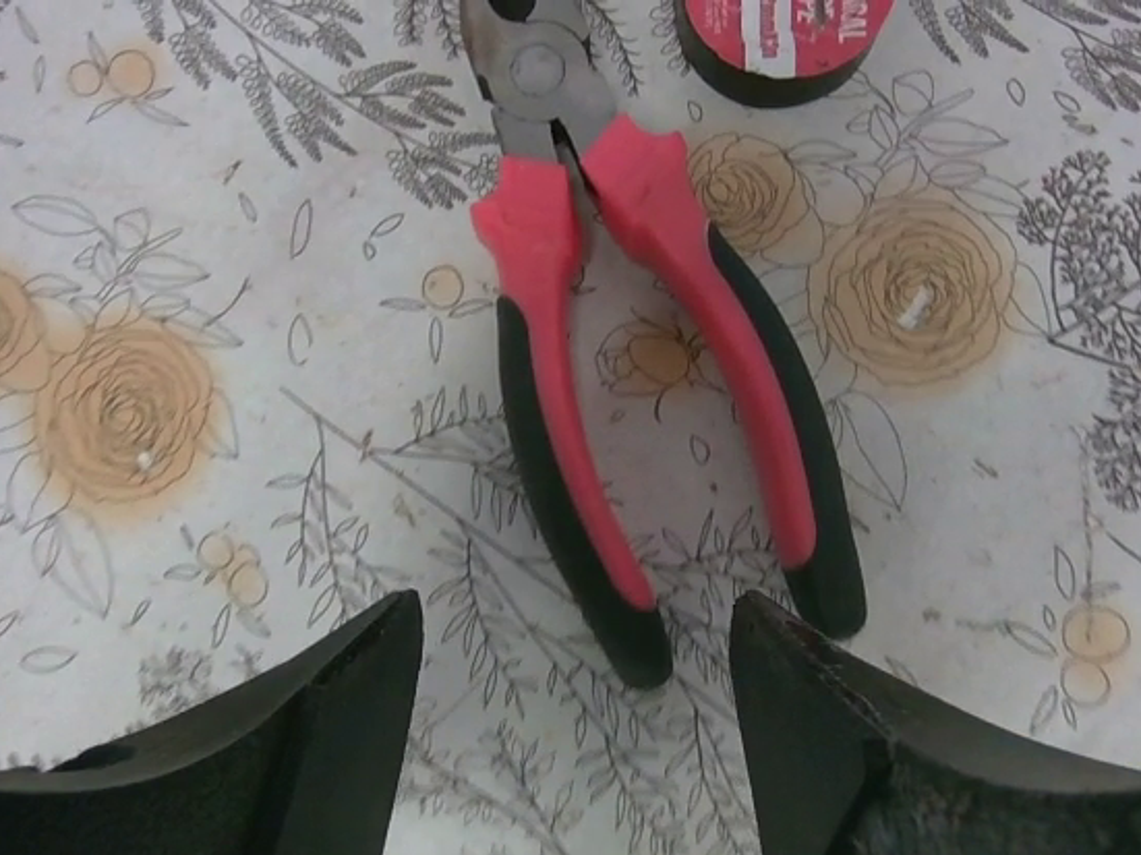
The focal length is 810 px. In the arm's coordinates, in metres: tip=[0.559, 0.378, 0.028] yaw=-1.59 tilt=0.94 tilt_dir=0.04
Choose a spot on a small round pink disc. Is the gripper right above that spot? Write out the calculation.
Small round pink disc: at (785, 32)
Where the gripper would land: (577, 605)
Gap right in the image ≈ 0.042 m
Gap up in the image ≈ 0.113 m
Image right, in the arm's axes = (cos(yaw), sin(yaw)) = (cos(-1.59), sin(-1.59)) = (-0.019, -1.000)
Image up, in the arm's axes = (-sin(yaw), cos(yaw)) = (1.000, -0.019)
Move = gap right × image right + gap up × image up = 0.042 × (-0.019, -1.000) + 0.113 × (1.000, -0.019) = (0.112, -0.044) m
Goal = tip + move = (0.559, 0.378) + (0.112, -0.044) = (0.671, 0.334) m
Length of the move = √(0.112² + (-0.044)²) = 0.120 m
Lined up (within 0.02 m)? 0.120 ≥ 0.02, so no
